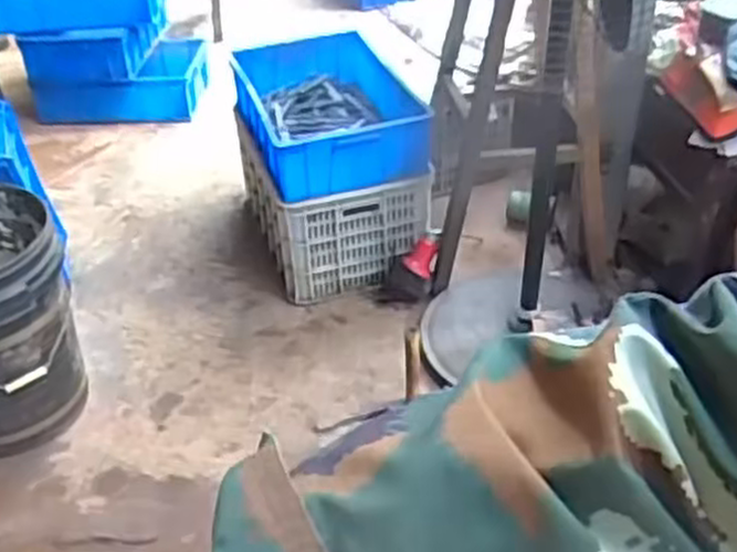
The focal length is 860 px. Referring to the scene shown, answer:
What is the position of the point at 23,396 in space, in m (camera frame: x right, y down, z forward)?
(-0.680, 0.239, 1.669)

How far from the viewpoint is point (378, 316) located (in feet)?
6.755

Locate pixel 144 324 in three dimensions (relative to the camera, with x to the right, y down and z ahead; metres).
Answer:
(-0.549, 0.118, 2.083)

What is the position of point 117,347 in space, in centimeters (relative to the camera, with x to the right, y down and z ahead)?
(-59.6, 16.9, 201.9)

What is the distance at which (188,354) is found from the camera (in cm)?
198.2

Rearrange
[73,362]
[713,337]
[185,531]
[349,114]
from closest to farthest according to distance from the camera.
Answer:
[713,337]
[185,531]
[73,362]
[349,114]

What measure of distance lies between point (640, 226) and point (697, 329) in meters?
2.005

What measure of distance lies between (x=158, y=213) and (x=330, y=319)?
2.511ft

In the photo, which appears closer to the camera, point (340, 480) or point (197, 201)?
point (340, 480)

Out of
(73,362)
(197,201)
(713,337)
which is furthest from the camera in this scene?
(197,201)

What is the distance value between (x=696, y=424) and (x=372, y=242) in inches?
70.09

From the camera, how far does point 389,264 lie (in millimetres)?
2099

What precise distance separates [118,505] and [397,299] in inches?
32.58

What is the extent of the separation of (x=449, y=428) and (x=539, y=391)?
4.1cm

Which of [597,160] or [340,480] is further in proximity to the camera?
[597,160]

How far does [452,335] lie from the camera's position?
1888 millimetres

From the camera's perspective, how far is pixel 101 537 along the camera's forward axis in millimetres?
1521

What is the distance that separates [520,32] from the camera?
2246mm

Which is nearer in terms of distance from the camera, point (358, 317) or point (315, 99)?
point (358, 317)

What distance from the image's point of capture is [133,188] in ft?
8.835

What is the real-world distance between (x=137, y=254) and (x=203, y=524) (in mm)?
1027

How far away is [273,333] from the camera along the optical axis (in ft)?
6.610

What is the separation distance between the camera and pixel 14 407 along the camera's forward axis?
5.520 feet
